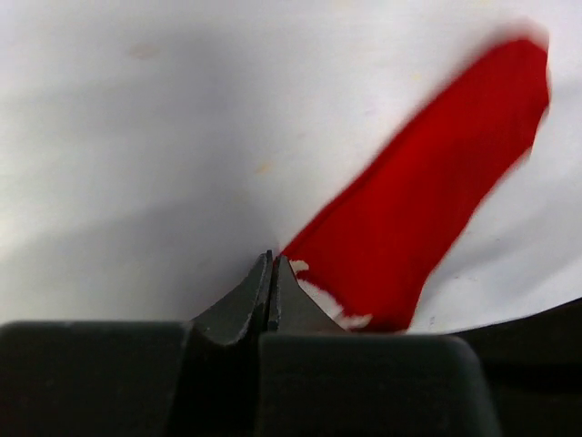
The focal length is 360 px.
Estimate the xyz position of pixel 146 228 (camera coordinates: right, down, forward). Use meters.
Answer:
(-0.050, 0.003, 0.123)

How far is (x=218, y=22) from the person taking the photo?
0.116m

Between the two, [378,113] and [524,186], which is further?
[524,186]

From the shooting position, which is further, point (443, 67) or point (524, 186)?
point (524, 186)

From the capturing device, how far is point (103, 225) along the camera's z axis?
0.116 metres

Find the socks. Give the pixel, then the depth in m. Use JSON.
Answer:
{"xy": [427, 191], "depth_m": 0.194}

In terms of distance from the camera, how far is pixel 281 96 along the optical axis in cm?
13.4

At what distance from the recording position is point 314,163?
0.496ft

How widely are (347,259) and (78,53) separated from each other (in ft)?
0.446

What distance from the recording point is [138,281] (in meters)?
0.127

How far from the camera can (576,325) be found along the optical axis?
0.119 metres

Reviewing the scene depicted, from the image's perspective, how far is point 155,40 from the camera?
10.8 centimetres

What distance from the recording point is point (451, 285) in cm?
23.7

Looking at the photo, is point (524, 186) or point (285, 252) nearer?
point (285, 252)

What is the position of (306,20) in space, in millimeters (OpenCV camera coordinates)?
(6, -74, 131)

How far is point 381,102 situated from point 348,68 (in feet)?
0.079

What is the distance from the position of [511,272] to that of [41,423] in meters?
0.318

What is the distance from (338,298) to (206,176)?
95 millimetres
